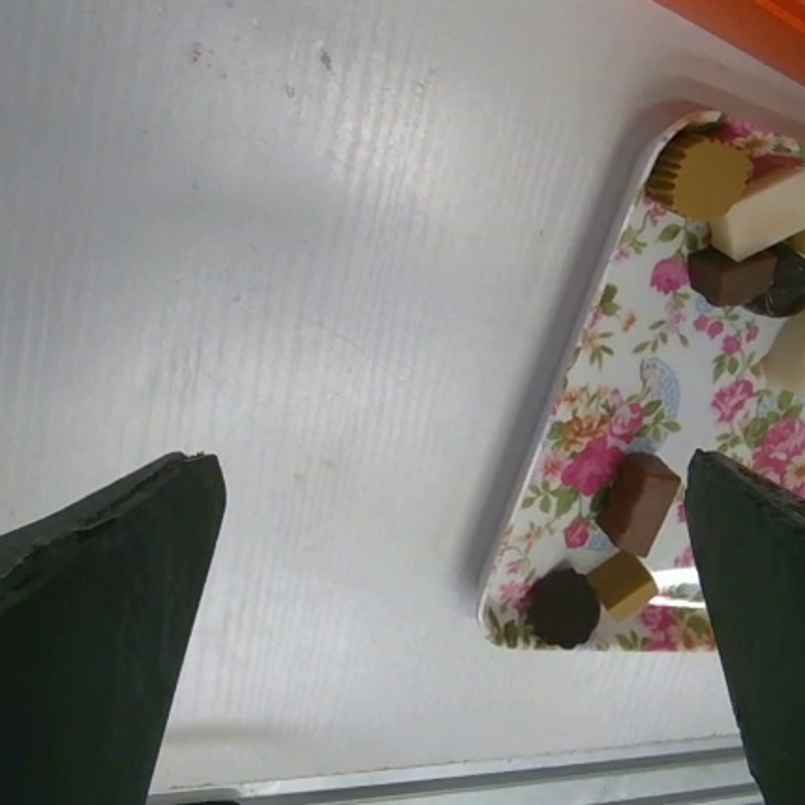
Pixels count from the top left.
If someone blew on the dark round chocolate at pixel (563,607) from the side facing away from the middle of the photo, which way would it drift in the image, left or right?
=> left
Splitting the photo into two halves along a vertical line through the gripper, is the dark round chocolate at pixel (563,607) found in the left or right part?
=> right
